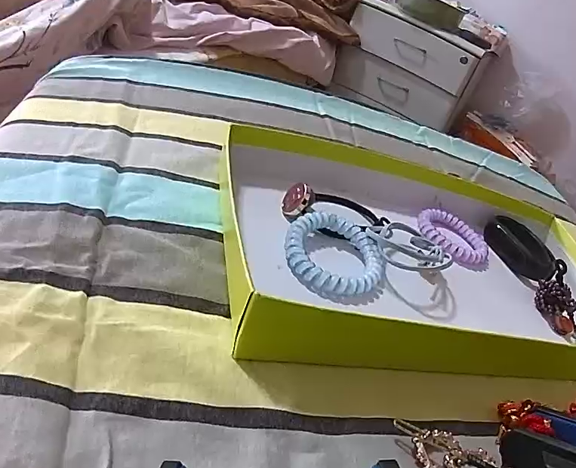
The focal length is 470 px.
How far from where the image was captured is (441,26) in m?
1.22

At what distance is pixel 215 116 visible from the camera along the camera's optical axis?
36.0 cm

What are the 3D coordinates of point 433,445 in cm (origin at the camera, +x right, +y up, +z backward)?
(6.2, -8.5, -17.1)

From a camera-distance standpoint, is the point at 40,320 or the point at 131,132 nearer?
the point at 40,320

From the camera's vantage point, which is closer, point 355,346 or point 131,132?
point 355,346

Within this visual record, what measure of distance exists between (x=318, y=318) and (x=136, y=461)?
82 mm

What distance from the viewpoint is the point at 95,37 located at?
0.70 m

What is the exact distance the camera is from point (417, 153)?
1.417 feet

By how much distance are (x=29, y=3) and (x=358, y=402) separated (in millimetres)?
998

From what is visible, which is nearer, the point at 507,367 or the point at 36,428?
the point at 36,428

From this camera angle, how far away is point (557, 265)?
0.29m

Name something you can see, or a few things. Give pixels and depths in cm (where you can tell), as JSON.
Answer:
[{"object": "red-and-gold knotted cord", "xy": [523, 420]}, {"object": "lime-green tray", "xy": [425, 345], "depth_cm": 18.6}, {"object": "white nightstand", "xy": [410, 58], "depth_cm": 128.4}]

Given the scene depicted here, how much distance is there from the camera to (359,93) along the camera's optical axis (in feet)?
4.63

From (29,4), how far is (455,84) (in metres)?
1.10

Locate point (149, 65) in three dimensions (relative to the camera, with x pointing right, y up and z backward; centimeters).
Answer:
(-12.8, 16.8, -41.4)

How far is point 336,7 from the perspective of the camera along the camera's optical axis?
1307 mm

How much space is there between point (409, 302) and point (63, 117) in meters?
0.26

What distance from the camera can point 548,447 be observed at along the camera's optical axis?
0.486 feet
